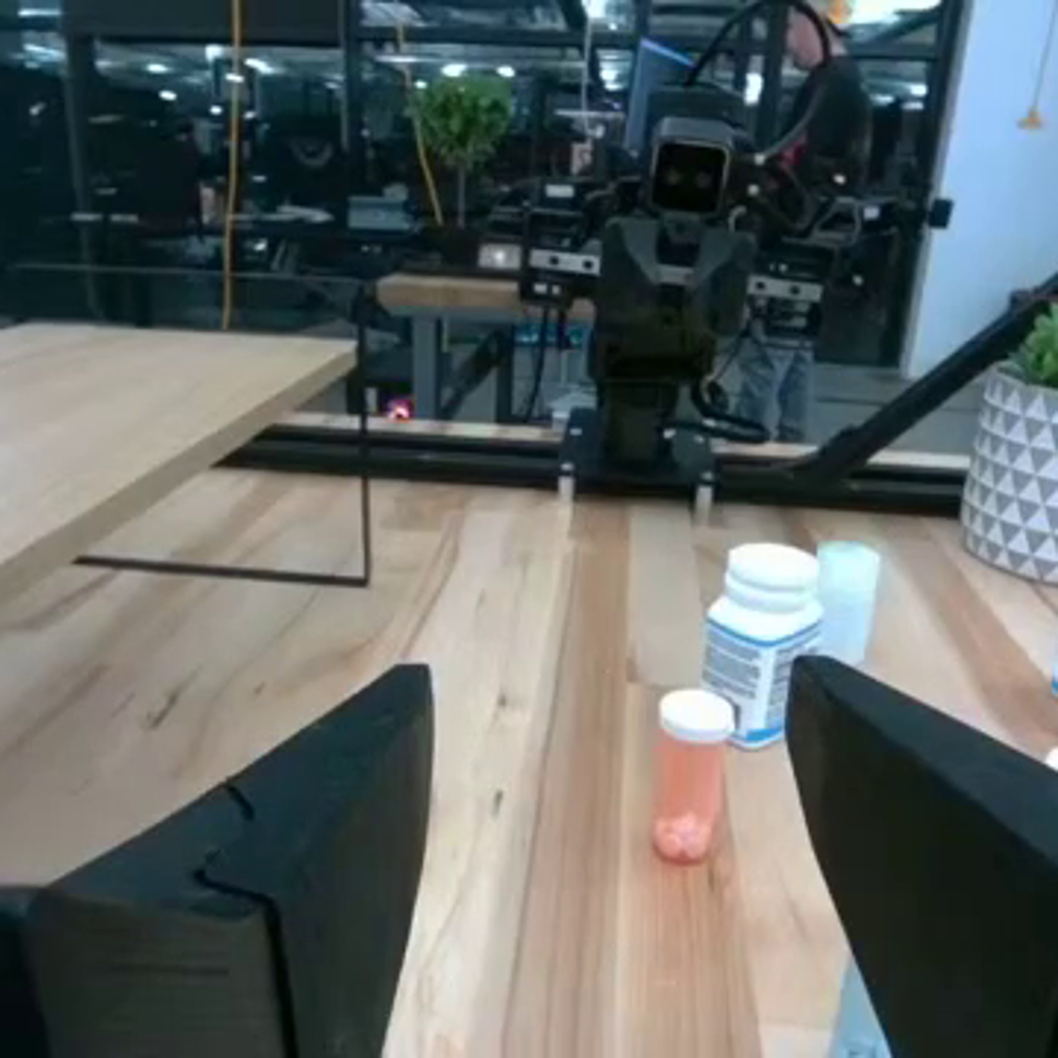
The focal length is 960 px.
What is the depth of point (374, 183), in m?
3.150
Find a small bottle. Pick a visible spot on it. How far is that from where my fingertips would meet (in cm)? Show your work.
Where the fingertips would meet: pixel (609, 706), depth: about 11.0 cm
Small bottle: pixel (697, 715), depth: about 33.9 cm
Ahead = object depth - fingertip depth = 33.9 - 11.0 = 22.9 cm
Right of the fingertips: about 5.3 cm
Down from the fingertips: about 4.4 cm
Distance = sqrt(ahead^2 + right^2 + down^2) = sqrt(22.9^2 + 5.3^2 + 4.4^2) = 23.9 cm
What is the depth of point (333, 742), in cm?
8.3
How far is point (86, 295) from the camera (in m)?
3.399
